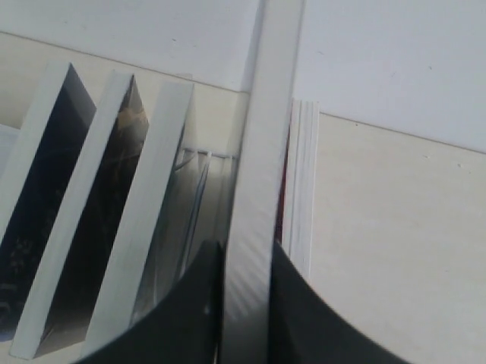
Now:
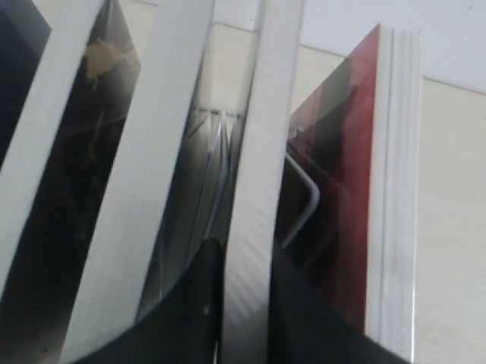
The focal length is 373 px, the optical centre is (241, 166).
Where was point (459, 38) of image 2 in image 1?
[391, 96]
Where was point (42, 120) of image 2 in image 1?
[94, 155]
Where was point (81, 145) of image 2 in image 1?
[111, 171]
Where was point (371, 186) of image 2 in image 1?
[285, 193]
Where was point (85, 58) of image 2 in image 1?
[117, 120]
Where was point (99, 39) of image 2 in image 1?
[125, 108]
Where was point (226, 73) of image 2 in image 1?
[214, 124]
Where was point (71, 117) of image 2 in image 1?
[108, 154]
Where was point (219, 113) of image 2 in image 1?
[206, 153]
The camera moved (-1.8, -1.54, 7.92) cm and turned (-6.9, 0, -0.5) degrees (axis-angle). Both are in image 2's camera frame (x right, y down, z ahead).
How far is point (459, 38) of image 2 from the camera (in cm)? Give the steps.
Same point in image 1: (391, 96)
Lens distortion: small
Corrected for the turn = (391, 96) rotated by (6.9, 0, 0.5) degrees = (396, 50)
Disparity in x = 396 - 459 = -63 px
Pixels from centre = 396 - 241 = 155 px
Depth = (focal length * move right - pixels from centre * move ahead) / disparity = (373 * (-1.8) - 155 * 7.92) / (-63) = (-671.4 - 1227.6) / (-63) = -1899 / (-63) = 30.1 cm
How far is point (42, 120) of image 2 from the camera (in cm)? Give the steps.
Same point in image 1: (94, 155)
Lens distortion: small
Corrected for the turn = (94, 155) rotated by (6.9, 0, 0.5) degrees = (93, 108)
Disparity in x = 93 - 42 = 51 px
Pixels from centre = 93 - 241 = -148 px
Depth = (focal length * move right - pixels from centre * move ahead) / disparity = (373 * (-1.8) - (-148) * 7.92) / 51 = (-671.4 - (-1172.16)) / 51 = 500.76 / 51 = 9.8 cm
